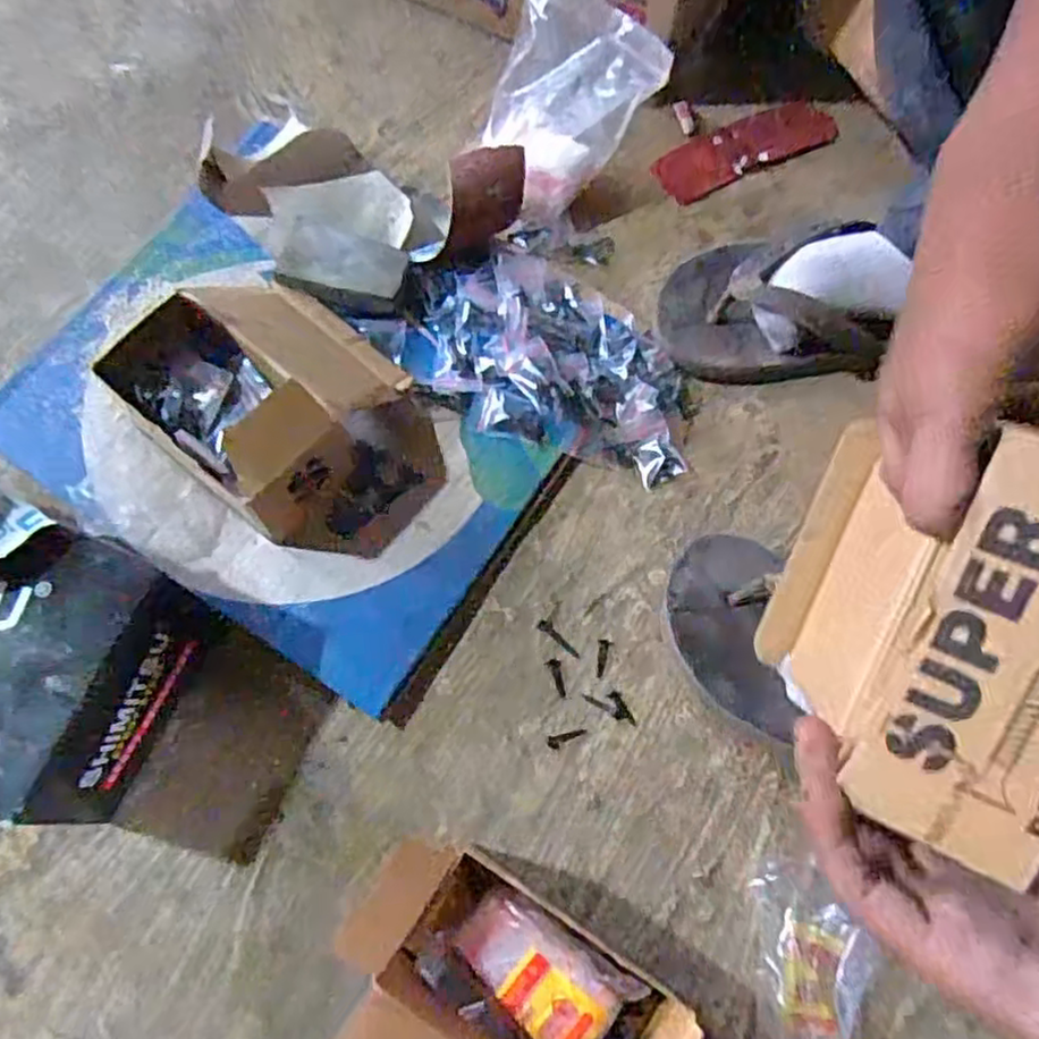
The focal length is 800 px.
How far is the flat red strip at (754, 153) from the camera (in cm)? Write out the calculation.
Edge pixels: (659, 184), (826, 111)
True span ~ 13.9 cm
Span in pixels = sqrt((826 - 659)**2 + (184 - 111)**2) = 182 px
Distance = focal length * true span / span in pixels = 800 * 13.9 / 182 = 61.1 cm
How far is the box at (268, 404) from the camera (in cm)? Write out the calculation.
Edge pixels: (156, 306), (409, 525)
True span ~ 20.1 cm
Span in pixels = sqrt((409 - 156)**2 + (525 - 306)**2) = 335 px
Distance = focal length * true span / span in pixels = 800 * 20.1 / 335 = 48.0 cm
